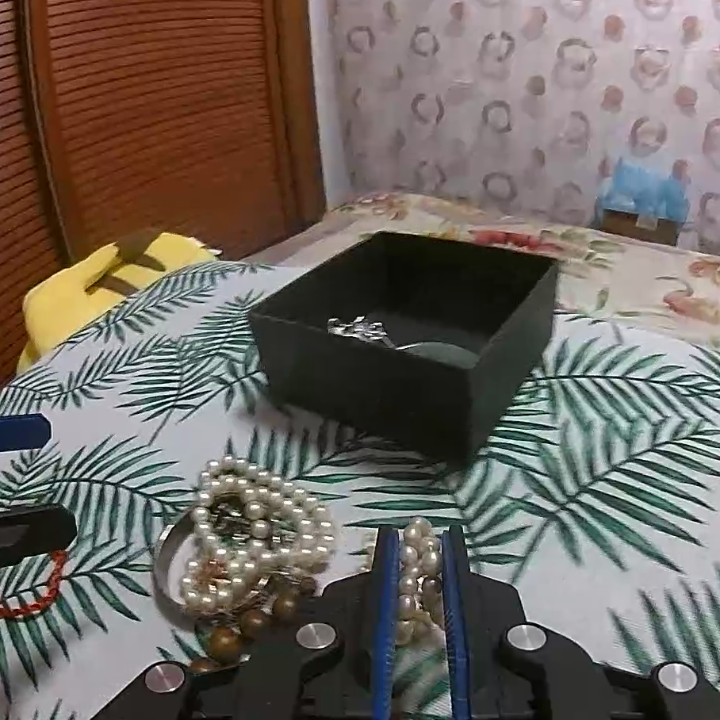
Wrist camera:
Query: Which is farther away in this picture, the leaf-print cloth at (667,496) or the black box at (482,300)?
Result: black box
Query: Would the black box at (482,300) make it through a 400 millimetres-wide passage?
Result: Yep.
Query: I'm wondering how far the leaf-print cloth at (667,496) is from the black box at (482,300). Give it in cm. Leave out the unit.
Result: 16.5
